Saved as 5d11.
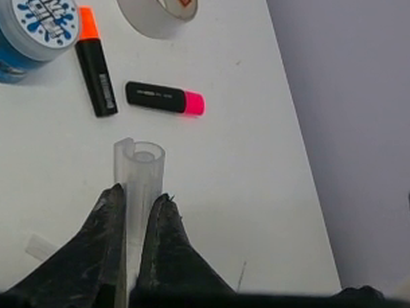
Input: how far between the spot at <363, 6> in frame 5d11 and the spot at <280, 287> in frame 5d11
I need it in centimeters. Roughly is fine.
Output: 42 cm
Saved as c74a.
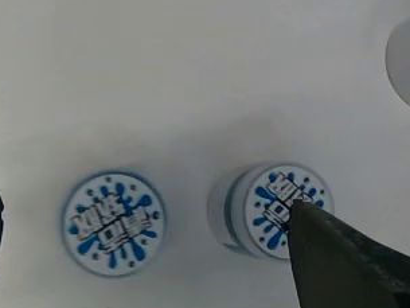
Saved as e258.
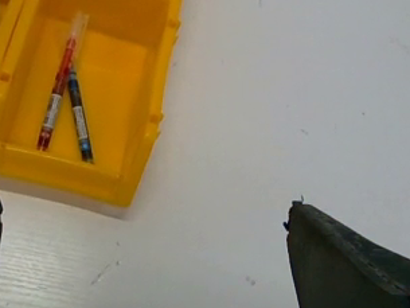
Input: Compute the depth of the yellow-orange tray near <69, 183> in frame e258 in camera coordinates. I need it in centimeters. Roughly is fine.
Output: 40 cm
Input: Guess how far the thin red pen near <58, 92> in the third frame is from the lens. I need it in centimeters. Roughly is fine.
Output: 44 cm
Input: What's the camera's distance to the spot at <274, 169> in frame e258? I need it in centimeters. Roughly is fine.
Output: 50 cm
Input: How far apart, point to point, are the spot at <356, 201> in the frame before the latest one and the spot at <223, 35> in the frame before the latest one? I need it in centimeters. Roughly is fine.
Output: 17 cm
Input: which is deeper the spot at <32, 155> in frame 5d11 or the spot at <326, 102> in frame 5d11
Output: the spot at <326, 102> in frame 5d11
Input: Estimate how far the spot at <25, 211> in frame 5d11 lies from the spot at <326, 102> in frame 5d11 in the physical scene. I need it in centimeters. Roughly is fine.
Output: 54 cm
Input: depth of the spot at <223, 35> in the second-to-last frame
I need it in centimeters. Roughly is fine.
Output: 41 cm
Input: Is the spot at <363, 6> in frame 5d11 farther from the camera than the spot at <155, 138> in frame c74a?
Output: yes
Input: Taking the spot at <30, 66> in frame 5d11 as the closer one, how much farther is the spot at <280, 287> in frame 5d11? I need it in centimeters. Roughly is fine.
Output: 25 cm
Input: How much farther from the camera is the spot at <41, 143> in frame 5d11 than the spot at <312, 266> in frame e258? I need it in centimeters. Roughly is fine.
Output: 31 cm
